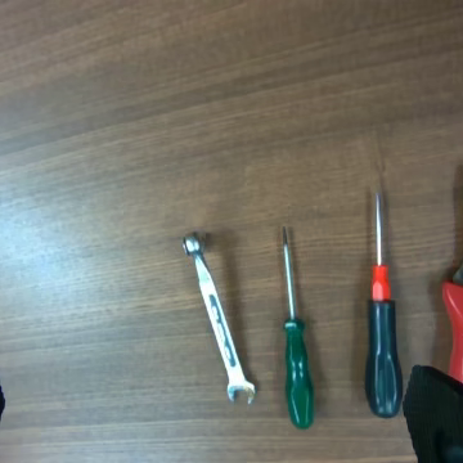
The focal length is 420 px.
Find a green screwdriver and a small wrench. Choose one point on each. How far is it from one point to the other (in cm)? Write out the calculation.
Green screwdriver: at (299, 378), depth ≈ 28.1 cm
Small wrench: at (238, 385), depth ≈ 29.9 cm
Offset in the image plane ≈ 4.1 cm
Depth offset = 29.9 - 28.1 = 1.8 cm
Straight-line distance = √(offset in the image plane² + depth offset²) = √(4.1² + 1.8²) = 4.5 cm
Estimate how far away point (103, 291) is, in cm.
33.4
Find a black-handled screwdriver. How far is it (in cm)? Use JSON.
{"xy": [383, 378], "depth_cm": 26.5}
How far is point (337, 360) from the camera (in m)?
0.29
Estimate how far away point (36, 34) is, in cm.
35.8
